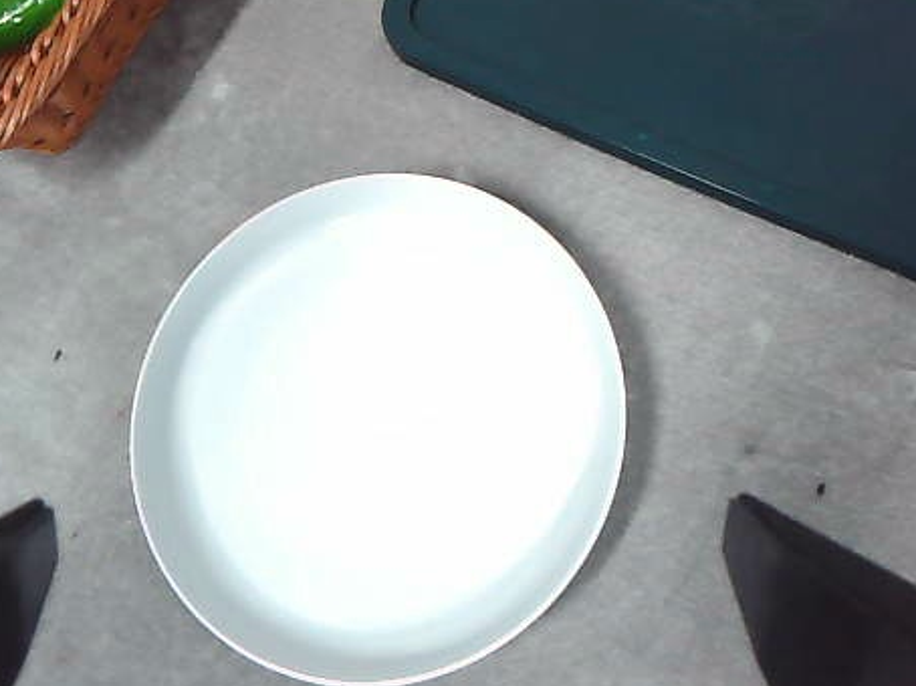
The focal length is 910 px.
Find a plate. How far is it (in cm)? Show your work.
Position in the image: (380, 406)
Opposite edges: (378, 176), (378, 684)
Size in pixels = 684 − 176 = 508 px
True size ≈ 18.4 cm
Distance from the camera = focal length × true size ÷ size in pixels = 910 × 18.4 ÷ 508 = 33.0 cm
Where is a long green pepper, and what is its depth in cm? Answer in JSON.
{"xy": [25, 3], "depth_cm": 41.0}
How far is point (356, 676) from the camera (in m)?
0.30
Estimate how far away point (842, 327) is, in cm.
30.9
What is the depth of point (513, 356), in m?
0.33
